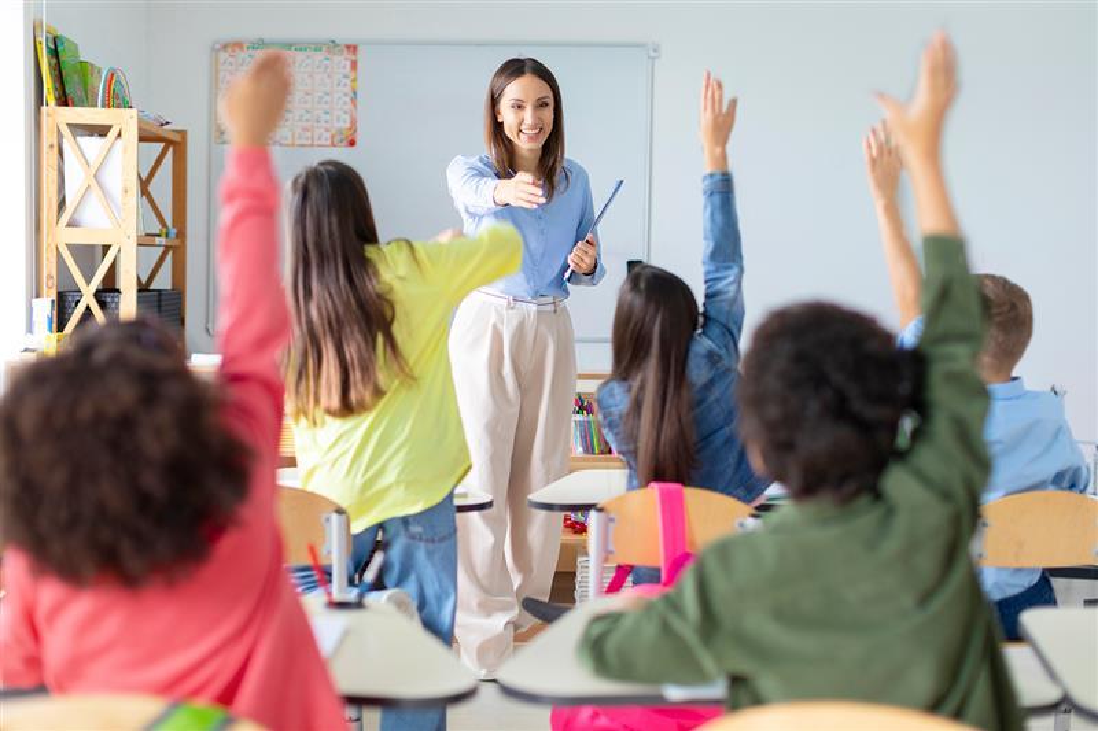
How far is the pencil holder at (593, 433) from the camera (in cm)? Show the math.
Opposite edges: (591, 415), (591, 455)
Actual size ≈ 14.3 cm
Apparent size = 455 - 415 = 40 px
Focal length ≈ 1250 px
Distance = focal length · actual size / apparent size = 1250 · 14.3 / 40 = 446.9 cm
